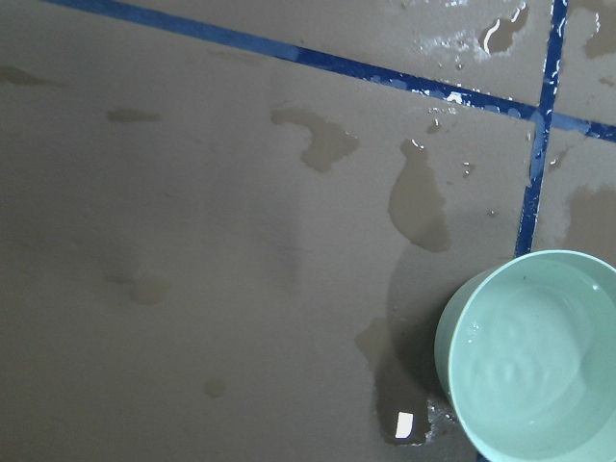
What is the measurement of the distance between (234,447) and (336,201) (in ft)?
0.492

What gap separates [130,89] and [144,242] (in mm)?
86

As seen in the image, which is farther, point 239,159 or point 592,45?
point 592,45

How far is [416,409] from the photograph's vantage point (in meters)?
0.264

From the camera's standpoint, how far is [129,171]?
9.74 inches

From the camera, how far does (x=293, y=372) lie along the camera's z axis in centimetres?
25.6

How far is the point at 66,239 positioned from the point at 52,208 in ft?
0.060

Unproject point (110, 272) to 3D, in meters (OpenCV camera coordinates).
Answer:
(-0.108, 0.021, 0.244)

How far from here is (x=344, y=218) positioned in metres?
0.263

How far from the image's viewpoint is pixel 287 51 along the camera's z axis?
0.261 m

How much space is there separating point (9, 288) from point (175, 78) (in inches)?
5.70

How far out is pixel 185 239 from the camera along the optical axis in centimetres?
25.0

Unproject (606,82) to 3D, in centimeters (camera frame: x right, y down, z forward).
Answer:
(19.4, -9.8, 29.0)

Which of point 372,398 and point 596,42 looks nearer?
point 372,398

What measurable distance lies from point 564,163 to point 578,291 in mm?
82

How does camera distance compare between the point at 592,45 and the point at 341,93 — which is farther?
the point at 592,45

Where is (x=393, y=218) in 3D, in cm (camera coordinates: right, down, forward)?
(5.0, -0.9, 26.7)

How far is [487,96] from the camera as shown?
10.93 inches

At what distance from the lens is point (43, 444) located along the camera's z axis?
236 mm

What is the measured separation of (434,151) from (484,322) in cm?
10.6

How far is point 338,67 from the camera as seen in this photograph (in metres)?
0.265
